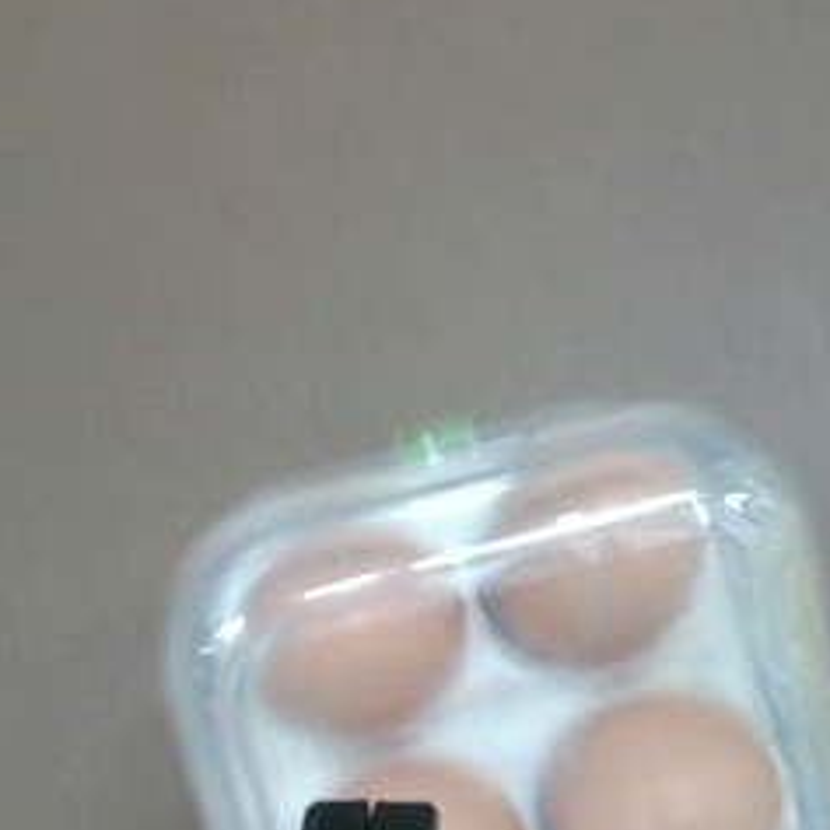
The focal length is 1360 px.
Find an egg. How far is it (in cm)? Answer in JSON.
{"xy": [660, 800], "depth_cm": 22.0}
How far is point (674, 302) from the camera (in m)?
0.31
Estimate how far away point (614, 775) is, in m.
0.23
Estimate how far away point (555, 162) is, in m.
0.32
